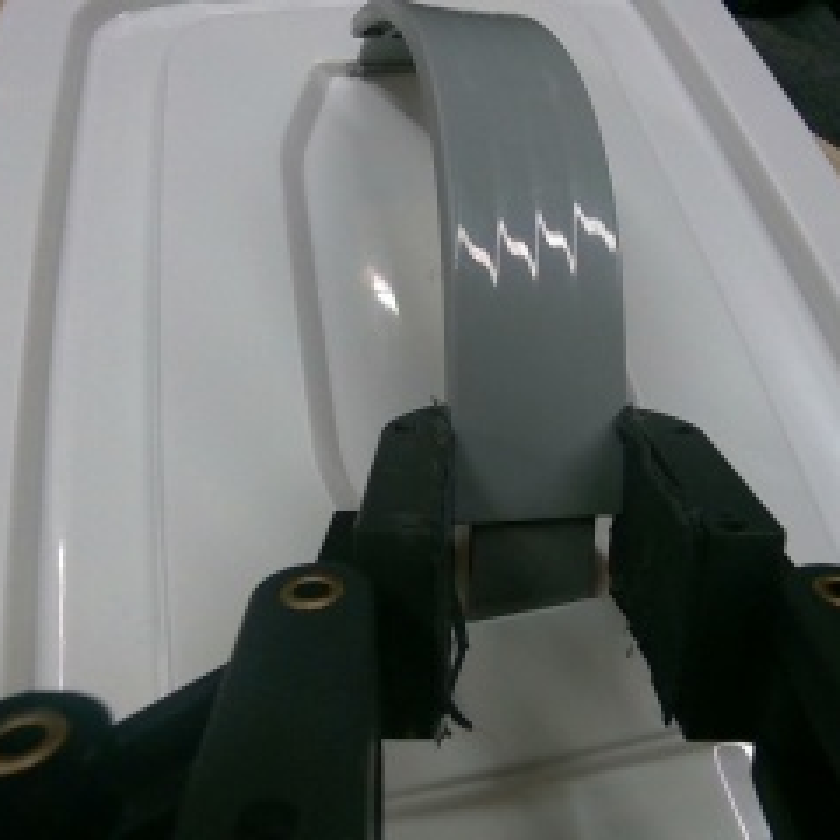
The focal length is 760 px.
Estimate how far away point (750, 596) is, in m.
0.072
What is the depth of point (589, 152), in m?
0.101
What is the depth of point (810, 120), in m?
1.310
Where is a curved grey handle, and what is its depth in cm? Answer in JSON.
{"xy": [530, 253], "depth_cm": 9.4}
